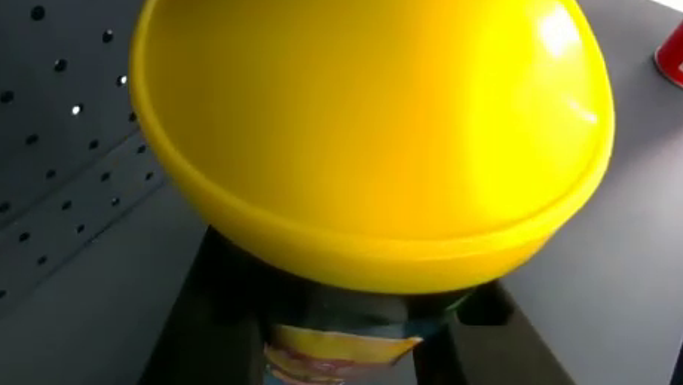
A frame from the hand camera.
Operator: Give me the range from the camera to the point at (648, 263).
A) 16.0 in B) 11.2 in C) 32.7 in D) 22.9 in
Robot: B)
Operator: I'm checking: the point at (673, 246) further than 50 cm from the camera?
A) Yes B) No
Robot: B)
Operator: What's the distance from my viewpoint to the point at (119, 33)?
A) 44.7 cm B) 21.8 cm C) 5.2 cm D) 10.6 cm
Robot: B)
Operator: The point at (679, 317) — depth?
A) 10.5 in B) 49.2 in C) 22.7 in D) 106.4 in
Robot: A)
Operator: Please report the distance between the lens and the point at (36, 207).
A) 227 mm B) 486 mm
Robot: A)
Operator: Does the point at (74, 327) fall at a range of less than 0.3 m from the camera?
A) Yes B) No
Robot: A)
